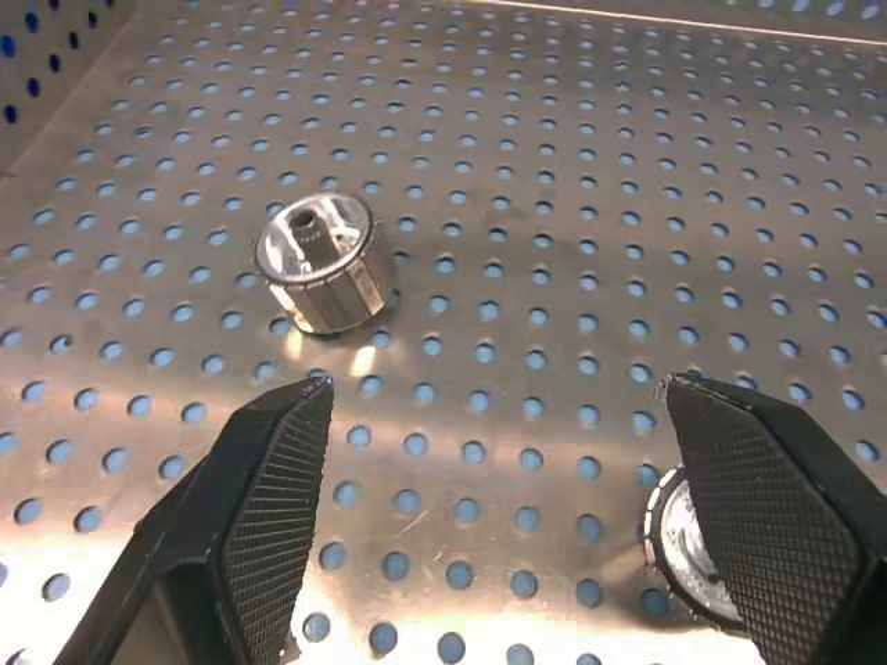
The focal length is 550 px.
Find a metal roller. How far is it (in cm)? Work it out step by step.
Location: (325, 262)
Edge pixels: (296, 201), (360, 323)
Span in pixels = √((360 - 296)² + (323 - 201)²) = 138 px
Real span ≈ 4.0 cm
Depth = focal length · real span / span in pixels = 550 · 4.0 / 138 = 15.9 cm
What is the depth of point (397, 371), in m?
0.16
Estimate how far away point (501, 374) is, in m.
0.17
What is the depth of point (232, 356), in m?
0.16
